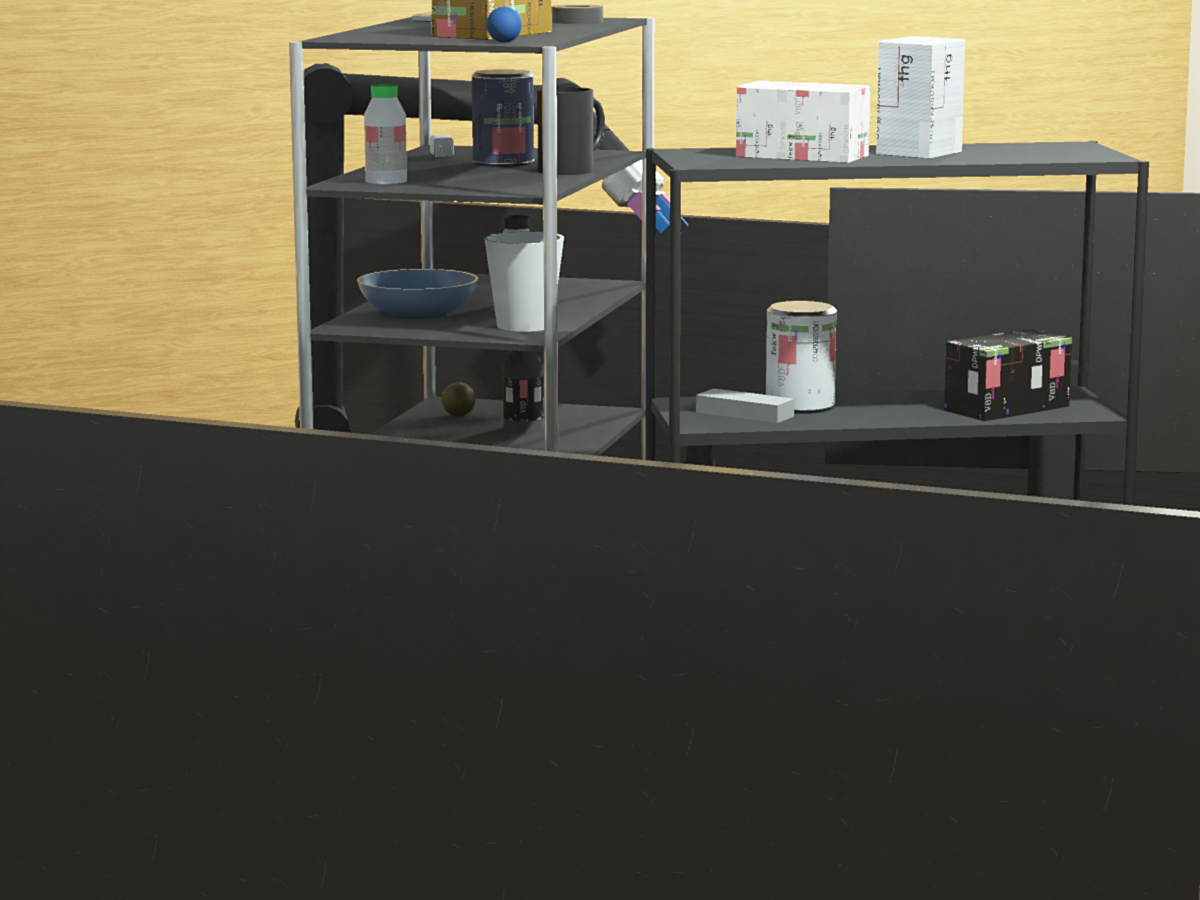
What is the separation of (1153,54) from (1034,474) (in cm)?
368.6

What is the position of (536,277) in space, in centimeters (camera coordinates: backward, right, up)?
(-303.0, -7.2, 19.5)

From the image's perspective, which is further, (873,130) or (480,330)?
(873,130)

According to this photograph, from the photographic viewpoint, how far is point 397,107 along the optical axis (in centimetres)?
304.0

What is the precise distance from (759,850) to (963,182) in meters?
3.990

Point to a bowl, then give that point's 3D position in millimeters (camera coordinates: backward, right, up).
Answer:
[417,291], at (-3080, -210, 182)

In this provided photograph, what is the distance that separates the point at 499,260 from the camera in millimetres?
3030

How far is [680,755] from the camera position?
268.7cm

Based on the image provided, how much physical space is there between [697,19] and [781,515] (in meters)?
3.625

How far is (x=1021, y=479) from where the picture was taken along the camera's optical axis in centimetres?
369.2

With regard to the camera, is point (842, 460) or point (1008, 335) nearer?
point (1008, 335)

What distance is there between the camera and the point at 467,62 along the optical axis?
5.845m

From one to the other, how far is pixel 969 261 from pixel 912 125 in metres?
0.402

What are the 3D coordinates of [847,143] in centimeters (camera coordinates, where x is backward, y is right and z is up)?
(-274.7, 25.4, 31.5)

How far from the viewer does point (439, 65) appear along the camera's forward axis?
5.819 metres

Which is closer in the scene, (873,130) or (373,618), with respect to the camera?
(373,618)

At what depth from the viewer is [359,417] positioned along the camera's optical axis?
4070 millimetres

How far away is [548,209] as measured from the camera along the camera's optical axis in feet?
9.594
